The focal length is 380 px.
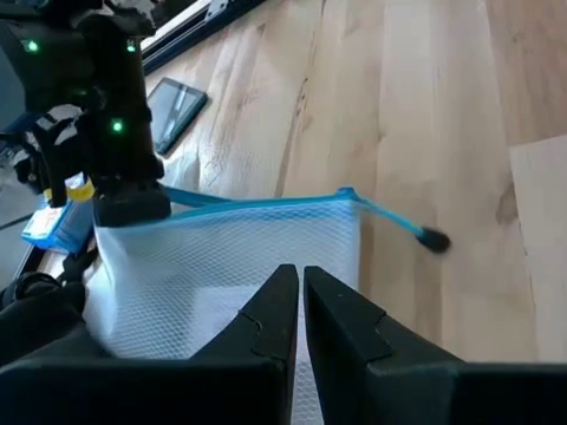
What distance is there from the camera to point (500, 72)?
11.06 inches

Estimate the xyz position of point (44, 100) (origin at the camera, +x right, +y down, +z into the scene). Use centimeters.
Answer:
(-15.0, -7.0, 23.1)

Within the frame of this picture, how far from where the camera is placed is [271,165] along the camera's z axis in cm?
38.0

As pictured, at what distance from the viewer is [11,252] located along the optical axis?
3148mm

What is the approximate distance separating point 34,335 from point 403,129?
34.7cm

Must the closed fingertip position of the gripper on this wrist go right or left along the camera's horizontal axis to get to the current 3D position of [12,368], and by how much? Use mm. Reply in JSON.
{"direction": "left", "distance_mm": 28}

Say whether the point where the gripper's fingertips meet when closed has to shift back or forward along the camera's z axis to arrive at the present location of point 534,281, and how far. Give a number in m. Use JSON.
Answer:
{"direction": "forward", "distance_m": 0.095}

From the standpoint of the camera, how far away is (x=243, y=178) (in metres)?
0.40

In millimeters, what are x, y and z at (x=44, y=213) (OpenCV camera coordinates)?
(-361, 1, 554)

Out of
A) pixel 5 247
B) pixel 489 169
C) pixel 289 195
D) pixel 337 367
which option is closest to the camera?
pixel 337 367

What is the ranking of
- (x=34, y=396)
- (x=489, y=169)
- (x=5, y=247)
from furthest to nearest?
(x=5, y=247), (x=489, y=169), (x=34, y=396)

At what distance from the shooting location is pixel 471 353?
0.20 metres

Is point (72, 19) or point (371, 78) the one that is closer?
point (72, 19)

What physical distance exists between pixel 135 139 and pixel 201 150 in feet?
0.56

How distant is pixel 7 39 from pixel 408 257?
27.6 cm

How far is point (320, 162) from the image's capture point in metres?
0.34

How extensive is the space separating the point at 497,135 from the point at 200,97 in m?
0.40

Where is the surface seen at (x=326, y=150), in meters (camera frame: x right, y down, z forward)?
(0.038, -0.055, 0.344)

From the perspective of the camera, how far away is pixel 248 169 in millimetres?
399

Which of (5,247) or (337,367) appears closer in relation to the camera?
(337,367)

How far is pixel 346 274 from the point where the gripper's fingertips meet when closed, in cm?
15.6

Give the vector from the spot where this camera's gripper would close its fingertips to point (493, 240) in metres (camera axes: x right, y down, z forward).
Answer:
(0.117, -0.004, 0.117)

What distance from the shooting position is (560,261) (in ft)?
0.67

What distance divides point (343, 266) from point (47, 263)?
0.53 meters

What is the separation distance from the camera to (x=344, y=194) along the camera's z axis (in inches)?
11.23

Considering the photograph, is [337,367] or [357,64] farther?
[357,64]

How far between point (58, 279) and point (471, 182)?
495 mm
